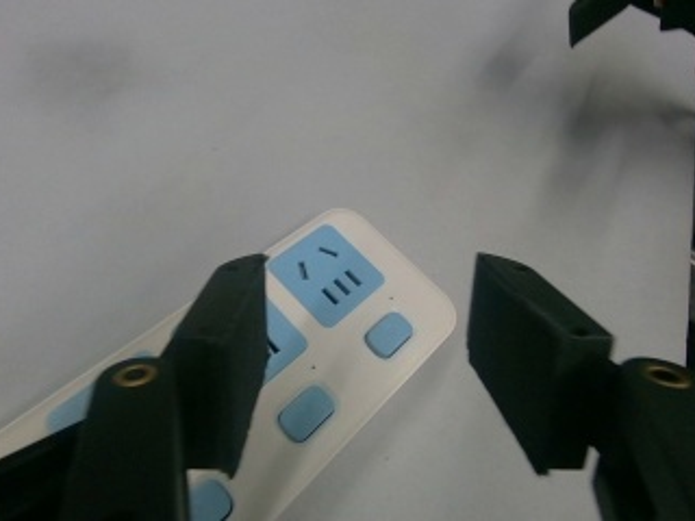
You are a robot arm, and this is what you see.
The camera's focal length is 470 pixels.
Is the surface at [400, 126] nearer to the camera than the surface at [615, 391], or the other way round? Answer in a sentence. Between the surface at [615, 391] and the surface at [400, 126], the one that comes first in depth is the surface at [615, 391].
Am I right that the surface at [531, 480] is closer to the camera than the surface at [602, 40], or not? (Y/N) Y
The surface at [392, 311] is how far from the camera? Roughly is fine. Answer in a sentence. Relative to the camera, the surface at [392, 311] sits at a depth of 0.18 meters.
